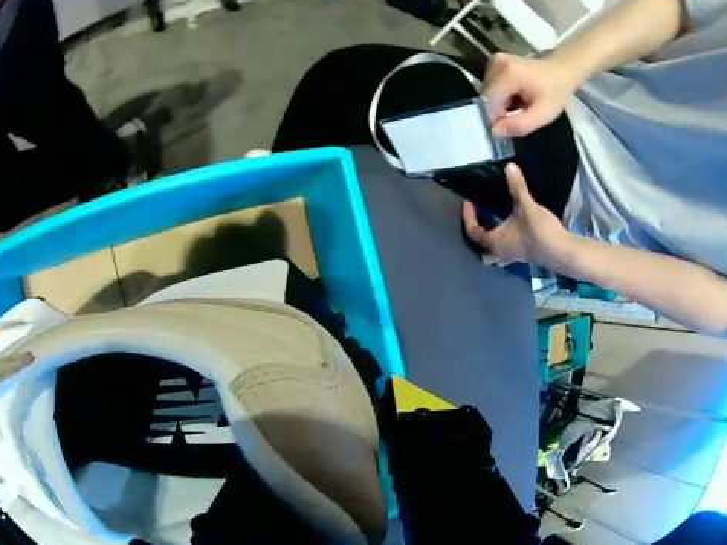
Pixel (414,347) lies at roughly 38 centimeters from the camera.
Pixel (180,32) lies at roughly 88 centimeters from the camera.
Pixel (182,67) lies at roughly 90 centimeters from the camera.
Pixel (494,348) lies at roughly 43 centimeters from the camera.
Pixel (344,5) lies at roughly 113 centimeters from the camera.
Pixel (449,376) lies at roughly 40 centimeters from the camera.
